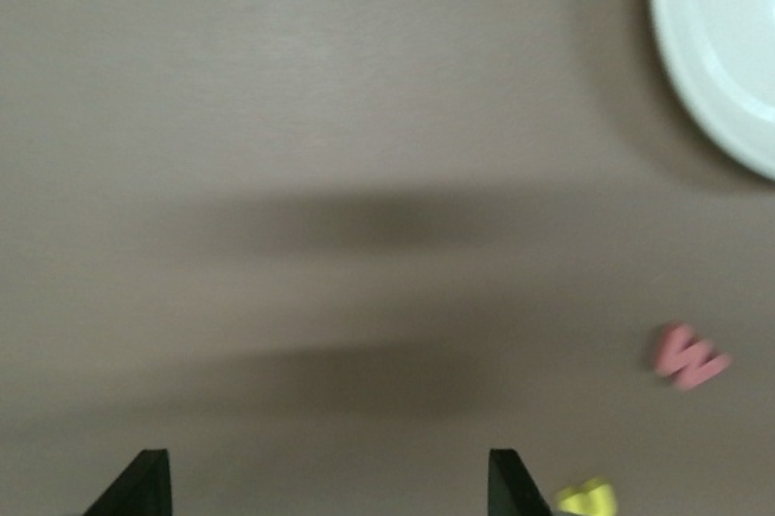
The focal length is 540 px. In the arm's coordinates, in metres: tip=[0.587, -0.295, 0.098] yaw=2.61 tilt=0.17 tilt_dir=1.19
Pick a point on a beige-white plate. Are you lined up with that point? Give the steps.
Beige-white plate: at (674, 42)
Spot straight below the gripper: (337, 329)
Gap right in the picture ≈ 0.145 m
Gap up in the picture ≈ 0.129 m
Picture right, in the arm's axes = (cos(yaw), sin(yaw)) = (cos(2.61), sin(2.61)) = (-0.862, 0.507)
Picture up, in the arm's axes = (-sin(yaw), cos(yaw)) = (-0.507, -0.862)
Move = gap right × picture right + gap up × picture up = 0.145 × (-0.862, 0.507) + 0.129 × (-0.507, -0.862) = (-0.190, -0.038) m
New position = tip + move = (0.587, -0.295) + (-0.190, -0.038) = (0.397, -0.333) m
Length of the move = √((-0.190)² + (-0.038)²) = 0.194 m
Lined up (within 0.02 m)? 0.194 ≥ 0.02, so no
